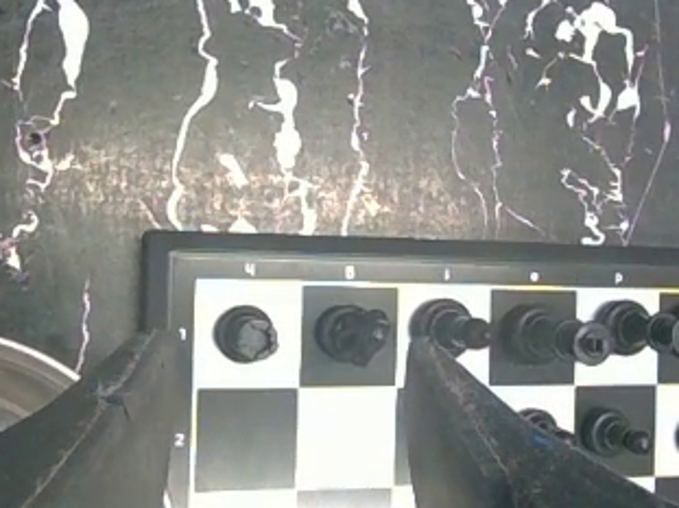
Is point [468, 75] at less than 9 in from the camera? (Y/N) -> N.
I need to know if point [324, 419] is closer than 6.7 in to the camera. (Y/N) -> N.
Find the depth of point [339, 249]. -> About 11.7 in.
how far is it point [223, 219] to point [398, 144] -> About 2.5 in.
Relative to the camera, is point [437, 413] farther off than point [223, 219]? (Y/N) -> N.
